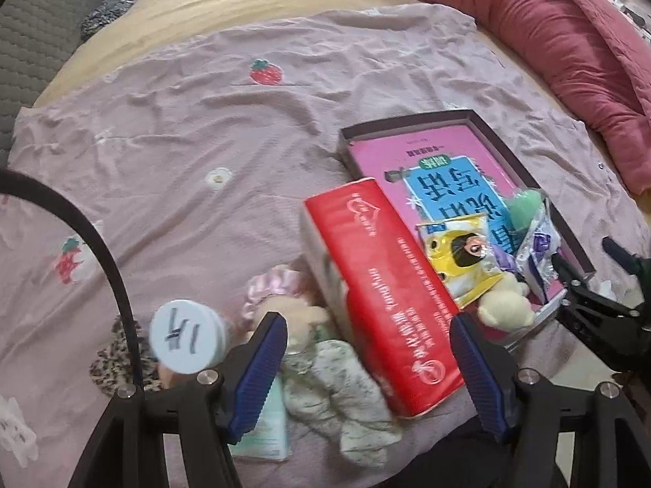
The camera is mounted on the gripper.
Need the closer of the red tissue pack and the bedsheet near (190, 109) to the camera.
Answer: red tissue pack
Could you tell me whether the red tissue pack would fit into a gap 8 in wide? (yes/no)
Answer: Yes
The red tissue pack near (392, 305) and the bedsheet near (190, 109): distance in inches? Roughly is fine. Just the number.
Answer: 16
